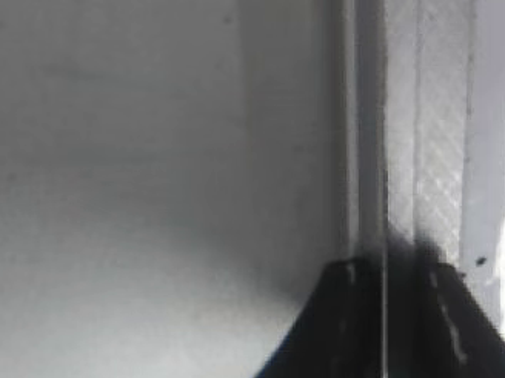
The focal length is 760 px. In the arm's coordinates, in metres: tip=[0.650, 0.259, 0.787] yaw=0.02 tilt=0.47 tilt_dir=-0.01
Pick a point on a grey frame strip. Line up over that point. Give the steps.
Grey frame strip: at (427, 6)
Going straight down, the gripper lands at: (380, 342)
Error right in the image ~ 0.008 m
Error up in the image ~ 0.053 m
Image right, in the arm's axes = (cos(yaw), sin(yaw)) = (cos(0.02), sin(0.02)) = (1.000, 0.020)
Image up, in the arm's axes = (-sin(yaw), cos(yaw)) = (-0.020, 1.000)
Move = error right * image right + error up * image up = 0.008 * (1.000, 0.020) + 0.053 * (-0.020, 1.000) = (0.007, 0.053) m
Goal = tip + move = (0.650, 0.259) + (0.007, 0.053) = (0.657, 0.312) m
Length of the move = sqrt(0.007**2 + 0.053**2) = 0.053 m
Lined up before moving (within 0.02 m)? 0.053 >= 0.02, so no
